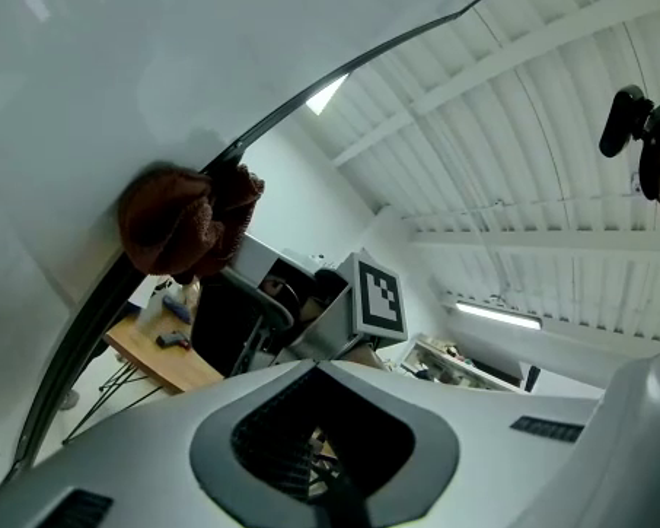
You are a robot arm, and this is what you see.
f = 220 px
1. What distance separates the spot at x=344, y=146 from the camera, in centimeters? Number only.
253.4
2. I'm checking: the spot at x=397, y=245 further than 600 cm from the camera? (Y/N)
N
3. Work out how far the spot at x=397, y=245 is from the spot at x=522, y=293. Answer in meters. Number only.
1.791
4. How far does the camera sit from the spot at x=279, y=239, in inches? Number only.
96.6
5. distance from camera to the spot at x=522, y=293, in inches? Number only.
91.9
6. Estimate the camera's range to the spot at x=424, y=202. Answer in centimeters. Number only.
241.7
